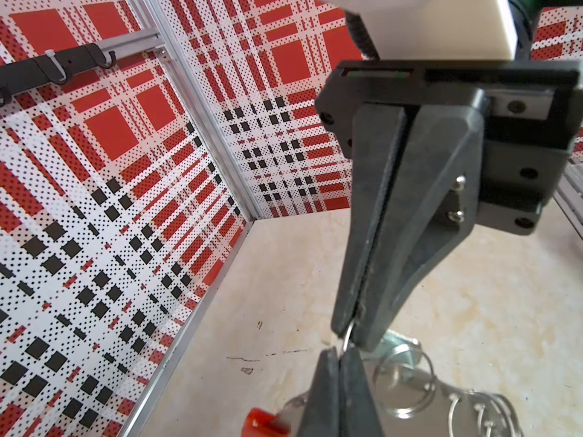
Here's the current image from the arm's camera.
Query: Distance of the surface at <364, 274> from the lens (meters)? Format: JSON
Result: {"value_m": 0.096}
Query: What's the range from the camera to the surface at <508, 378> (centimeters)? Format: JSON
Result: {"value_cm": 33.3}
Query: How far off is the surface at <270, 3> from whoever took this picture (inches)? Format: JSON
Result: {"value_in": 21.5}
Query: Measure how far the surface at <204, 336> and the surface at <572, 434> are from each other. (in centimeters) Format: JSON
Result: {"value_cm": 55.8}
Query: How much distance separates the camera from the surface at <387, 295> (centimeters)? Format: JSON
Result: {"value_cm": 9.3}
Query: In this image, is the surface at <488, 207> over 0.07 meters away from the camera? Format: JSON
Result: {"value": true}
